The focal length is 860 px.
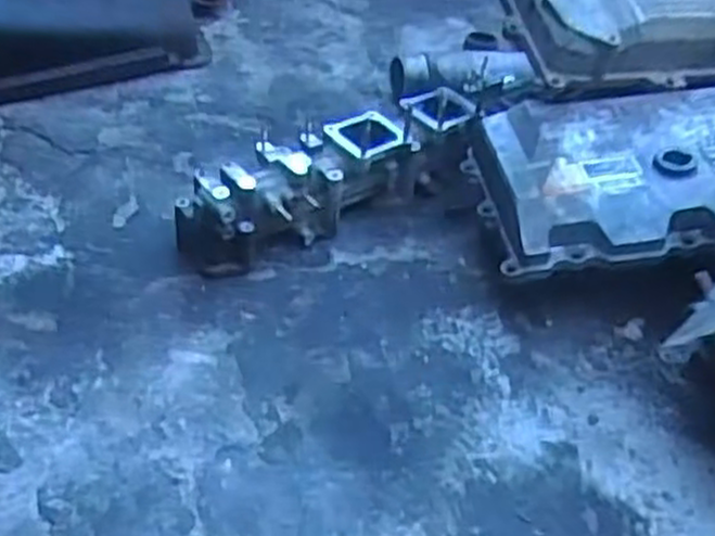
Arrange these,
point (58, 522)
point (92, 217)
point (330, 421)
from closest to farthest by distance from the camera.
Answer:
1. point (58, 522)
2. point (330, 421)
3. point (92, 217)

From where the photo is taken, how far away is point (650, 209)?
1112mm

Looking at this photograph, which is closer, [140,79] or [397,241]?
[397,241]

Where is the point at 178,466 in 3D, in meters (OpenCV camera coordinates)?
(-0.209, 0.232, 0.995)

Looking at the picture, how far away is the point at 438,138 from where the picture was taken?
131.0 cm

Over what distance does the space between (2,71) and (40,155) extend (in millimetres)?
237

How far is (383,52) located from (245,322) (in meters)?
0.77

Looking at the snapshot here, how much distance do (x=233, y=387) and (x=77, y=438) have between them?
0.651 ft

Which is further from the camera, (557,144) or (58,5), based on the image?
(58,5)

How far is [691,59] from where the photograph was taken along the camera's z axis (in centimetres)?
120.1

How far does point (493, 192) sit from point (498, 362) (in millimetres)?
232

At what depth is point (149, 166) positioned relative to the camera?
1416 mm

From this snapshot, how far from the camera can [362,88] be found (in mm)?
1632

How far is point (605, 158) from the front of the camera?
1147mm

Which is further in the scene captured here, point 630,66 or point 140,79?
point 140,79

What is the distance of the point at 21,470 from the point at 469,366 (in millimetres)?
571

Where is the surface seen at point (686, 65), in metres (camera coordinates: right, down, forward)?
(0.458, -0.282, 1.206)

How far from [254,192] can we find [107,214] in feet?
0.91

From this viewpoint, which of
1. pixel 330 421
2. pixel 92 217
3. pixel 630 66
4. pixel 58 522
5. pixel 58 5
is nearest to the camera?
pixel 58 522

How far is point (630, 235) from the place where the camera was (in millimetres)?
1109

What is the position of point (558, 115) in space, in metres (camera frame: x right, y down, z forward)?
(0.277, -0.211, 1.190)

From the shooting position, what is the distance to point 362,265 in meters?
1.28

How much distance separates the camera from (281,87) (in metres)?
1.62
